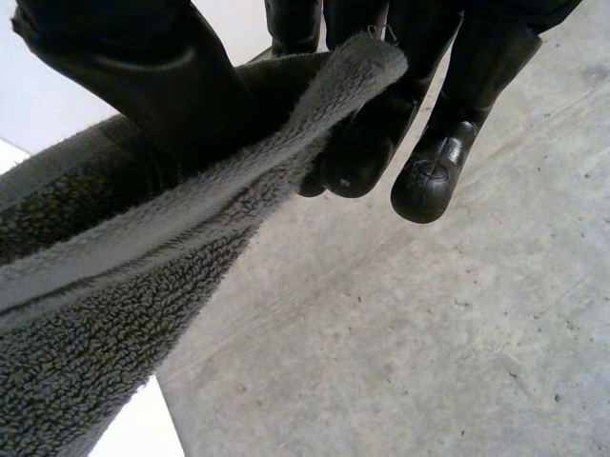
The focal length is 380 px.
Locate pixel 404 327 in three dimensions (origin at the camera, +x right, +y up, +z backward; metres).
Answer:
(0.181, -0.179, -0.660)

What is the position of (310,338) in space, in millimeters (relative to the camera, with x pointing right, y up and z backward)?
(16, -210, -696)

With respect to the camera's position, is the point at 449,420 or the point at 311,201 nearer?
the point at 449,420

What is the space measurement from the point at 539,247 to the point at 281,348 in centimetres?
49.3

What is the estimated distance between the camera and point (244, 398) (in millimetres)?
692

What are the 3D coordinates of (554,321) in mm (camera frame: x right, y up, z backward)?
(410, -156, -603)

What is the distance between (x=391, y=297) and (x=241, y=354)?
0.304 meters

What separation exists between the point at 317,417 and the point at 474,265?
383 mm

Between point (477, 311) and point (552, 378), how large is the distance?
14.1cm

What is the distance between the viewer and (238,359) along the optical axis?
71.8cm

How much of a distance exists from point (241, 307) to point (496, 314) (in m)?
0.464

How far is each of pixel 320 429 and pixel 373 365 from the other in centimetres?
14.2

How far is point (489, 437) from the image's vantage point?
0.575 meters

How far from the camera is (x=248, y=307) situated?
29.43 inches

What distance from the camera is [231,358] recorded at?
0.723 m

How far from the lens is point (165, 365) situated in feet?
2.467

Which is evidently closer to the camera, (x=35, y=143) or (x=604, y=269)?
(x=604, y=269)

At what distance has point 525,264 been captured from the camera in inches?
25.23

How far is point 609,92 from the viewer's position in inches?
27.43

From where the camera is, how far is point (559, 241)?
25.16 inches
